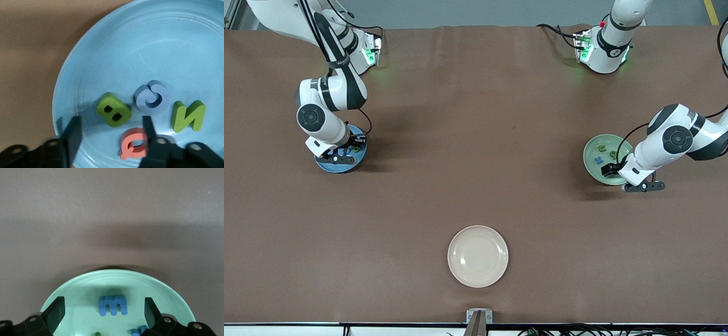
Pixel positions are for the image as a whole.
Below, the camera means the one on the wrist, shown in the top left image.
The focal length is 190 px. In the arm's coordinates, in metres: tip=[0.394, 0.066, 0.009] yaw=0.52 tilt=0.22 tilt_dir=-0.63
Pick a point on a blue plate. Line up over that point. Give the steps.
Blue plate: pixel (218, 38)
Going straight down, the gripper lands at: (111, 124)
Offset right in the picture ≈ 0.095 m
Offset up in the picture ≈ 0.072 m
Picture right, in the arm's axes = (cos(yaw), sin(yaw)) = (cos(0.52), sin(0.52)) = (0.868, 0.497)
Picture up, in the arm's axes = (-sin(yaw), cos(yaw)) = (-0.497, 0.868)
Move = offset right * picture right + offset up * picture up = 0.095 * (0.868, 0.497) + 0.072 * (-0.497, 0.868) = (0.047, 0.110) m
Goal = tip + move = (0.394, 0.066) + (0.047, 0.110) = (0.441, 0.176) m
Length of the move = sqrt(0.047^2 + 0.110^2) = 0.120 m
Lined up before the move (within 0.02 m)? 0.120 >= 0.02, so no
